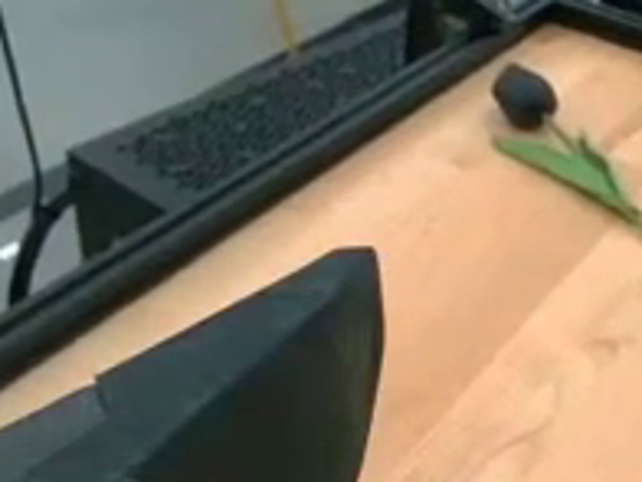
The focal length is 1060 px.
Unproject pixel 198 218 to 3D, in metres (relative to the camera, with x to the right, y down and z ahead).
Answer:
(-0.058, -0.013, 0.575)

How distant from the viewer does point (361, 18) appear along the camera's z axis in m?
2.985

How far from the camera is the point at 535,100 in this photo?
67.0cm

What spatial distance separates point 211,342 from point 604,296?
1.584 feet

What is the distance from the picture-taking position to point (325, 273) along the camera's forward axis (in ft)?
0.335

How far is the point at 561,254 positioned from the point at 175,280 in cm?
19.8

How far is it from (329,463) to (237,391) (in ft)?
0.066

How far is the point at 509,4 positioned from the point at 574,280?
0.331 meters

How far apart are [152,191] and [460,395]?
0.683m

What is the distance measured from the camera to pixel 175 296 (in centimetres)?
55.0

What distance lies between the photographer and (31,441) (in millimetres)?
76

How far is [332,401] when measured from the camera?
97 mm

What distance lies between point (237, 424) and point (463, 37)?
2.320ft

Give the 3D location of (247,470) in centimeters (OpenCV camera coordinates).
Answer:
(-0.5, 1.6, 8.3)

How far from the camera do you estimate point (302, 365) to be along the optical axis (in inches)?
3.56

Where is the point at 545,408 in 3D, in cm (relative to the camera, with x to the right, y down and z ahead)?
(10.2, 7.6, 48.4)

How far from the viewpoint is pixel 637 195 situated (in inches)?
24.52

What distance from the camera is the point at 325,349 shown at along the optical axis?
95mm
